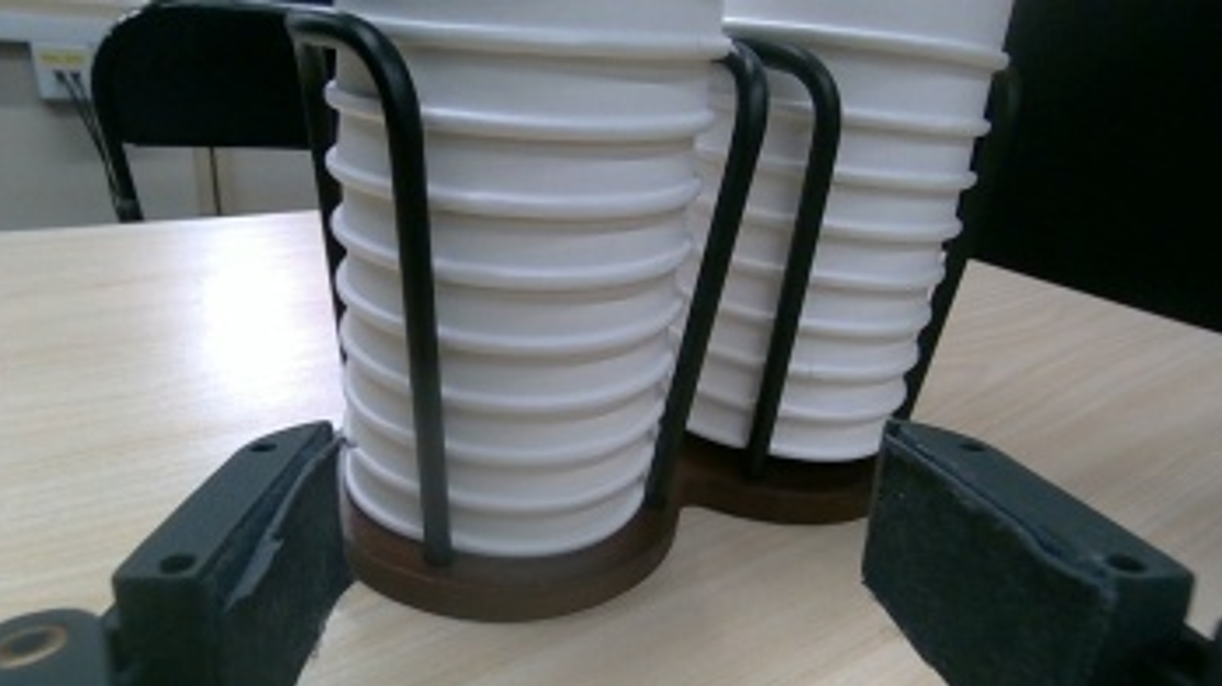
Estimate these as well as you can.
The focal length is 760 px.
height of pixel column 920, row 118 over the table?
116 mm
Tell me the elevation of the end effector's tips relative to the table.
74 mm
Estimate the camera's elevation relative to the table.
135 mm
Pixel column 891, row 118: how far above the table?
116 mm
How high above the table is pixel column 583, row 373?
62 mm
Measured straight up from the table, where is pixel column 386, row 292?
76 mm
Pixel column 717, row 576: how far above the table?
0 mm
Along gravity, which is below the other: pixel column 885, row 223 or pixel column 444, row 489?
Pixel column 444, row 489
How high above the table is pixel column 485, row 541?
16 mm
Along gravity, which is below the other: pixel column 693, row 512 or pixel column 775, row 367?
Pixel column 693, row 512
